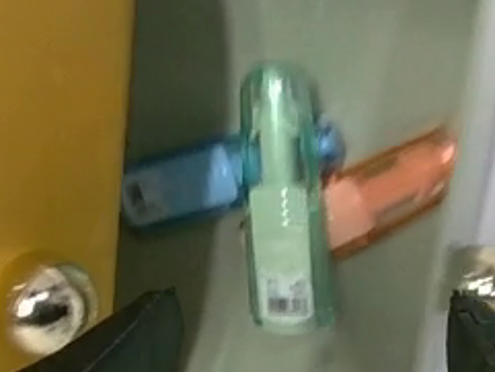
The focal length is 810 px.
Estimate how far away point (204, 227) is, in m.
0.29
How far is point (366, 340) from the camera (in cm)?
28.2
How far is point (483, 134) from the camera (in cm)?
27.4
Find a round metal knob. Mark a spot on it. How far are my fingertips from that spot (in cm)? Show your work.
Where the fingertips would meet: at (306, 313), depth ≈ 14.9 cm
Round metal knob: at (54, 303), depth ≈ 17.5 cm
Ahead = object depth - fingertip depth = 17.5 - 14.9 = 2.6 cm
Right of the fingertips ≈ -5.6 cm
Down from the fingertips ≈ 0.1 cm
Distance = √(ahead² + right² + down²) = √(2.6² + (-5.6)² + 0.1²) = 6.2 cm
